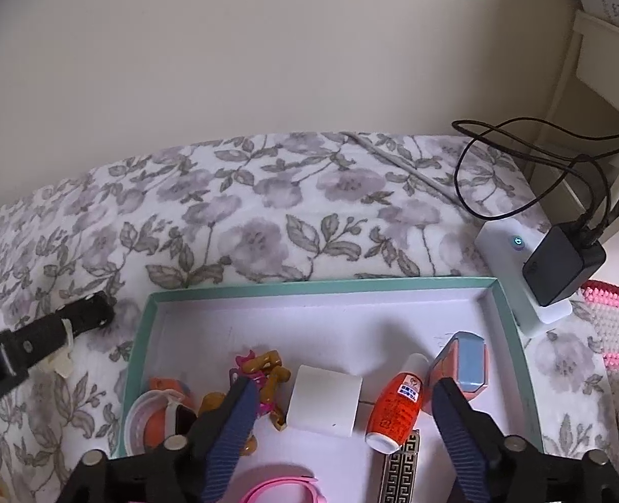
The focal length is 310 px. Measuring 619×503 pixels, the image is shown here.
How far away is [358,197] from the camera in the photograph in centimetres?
33.2

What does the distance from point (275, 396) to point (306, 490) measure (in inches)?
2.73

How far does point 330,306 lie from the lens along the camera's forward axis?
247 millimetres

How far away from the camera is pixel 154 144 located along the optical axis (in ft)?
1.484

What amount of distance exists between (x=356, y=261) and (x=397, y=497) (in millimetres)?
197

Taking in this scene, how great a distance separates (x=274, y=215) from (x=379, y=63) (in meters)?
0.265

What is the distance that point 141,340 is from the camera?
21.7 centimetres

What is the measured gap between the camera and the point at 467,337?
0.151 meters

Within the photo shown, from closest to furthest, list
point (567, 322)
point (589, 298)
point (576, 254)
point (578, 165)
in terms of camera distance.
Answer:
point (576, 254) → point (567, 322) → point (589, 298) → point (578, 165)

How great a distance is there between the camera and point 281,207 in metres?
0.330

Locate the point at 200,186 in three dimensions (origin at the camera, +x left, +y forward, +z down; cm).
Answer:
(13.7, 37.1, -8.5)

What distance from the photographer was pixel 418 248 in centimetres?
28.2

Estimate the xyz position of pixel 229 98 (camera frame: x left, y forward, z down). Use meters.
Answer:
(0.120, 0.411, -0.228)

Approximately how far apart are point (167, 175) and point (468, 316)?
16.02 inches

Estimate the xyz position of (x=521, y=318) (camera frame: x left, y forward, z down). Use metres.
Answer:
(-0.183, 0.219, 0.052)

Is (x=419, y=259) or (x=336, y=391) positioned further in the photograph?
(x=419, y=259)

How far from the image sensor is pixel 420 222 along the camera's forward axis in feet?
0.989

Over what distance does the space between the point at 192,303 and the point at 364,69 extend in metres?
0.368

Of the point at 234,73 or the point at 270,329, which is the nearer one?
the point at 270,329

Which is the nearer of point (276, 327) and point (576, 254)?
point (576, 254)

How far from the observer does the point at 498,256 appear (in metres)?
0.249

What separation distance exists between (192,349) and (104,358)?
101 mm

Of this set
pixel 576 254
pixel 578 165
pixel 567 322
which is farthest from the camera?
pixel 578 165
